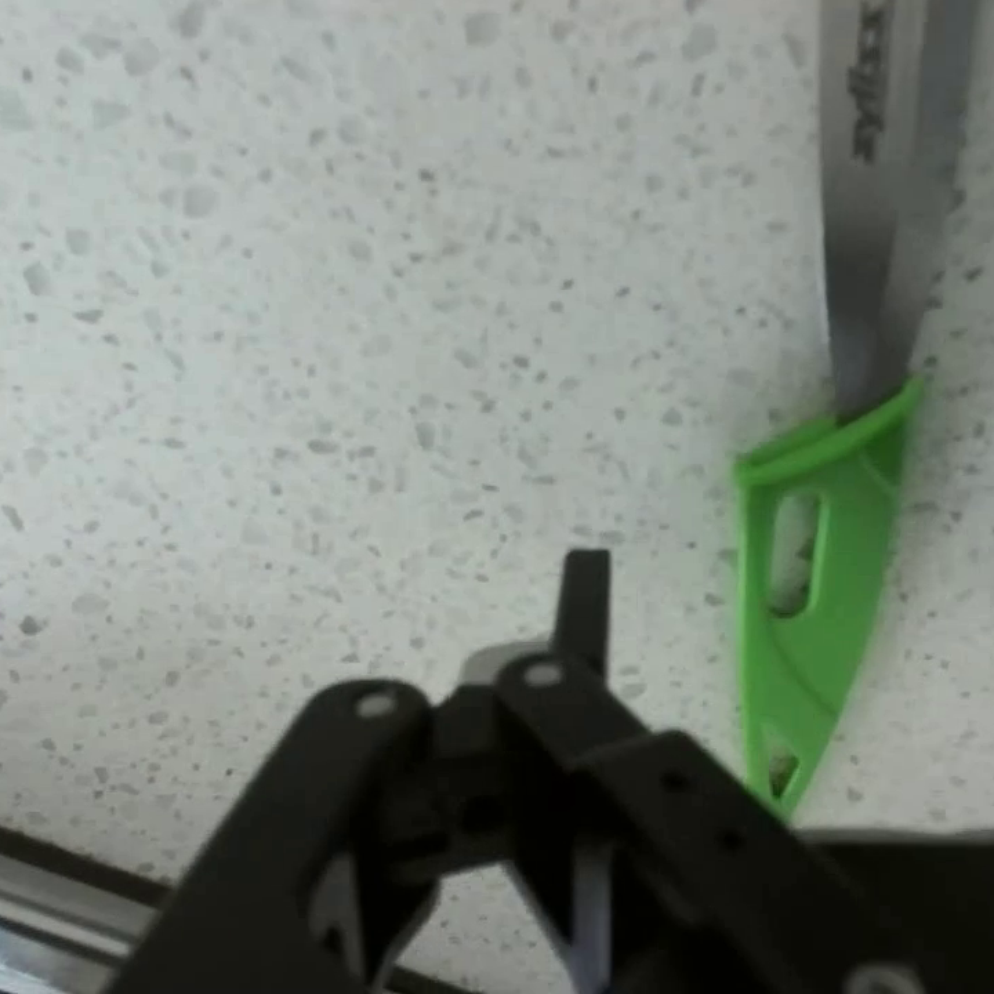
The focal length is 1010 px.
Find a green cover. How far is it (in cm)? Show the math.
Position in the image: (835, 554)
Edges: (739, 583), (877, 606)
Span in the image = sqrt((877 - 739)^2 + (606 - 583)^2) = 140 px
Real span ≈ 2.6 cm
Depth = focal length * real span / span in the image = 1010 * 2.6 / 140 = 18.8 cm
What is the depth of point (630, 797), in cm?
9.2
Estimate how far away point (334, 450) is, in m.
0.164
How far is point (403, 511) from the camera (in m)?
0.170
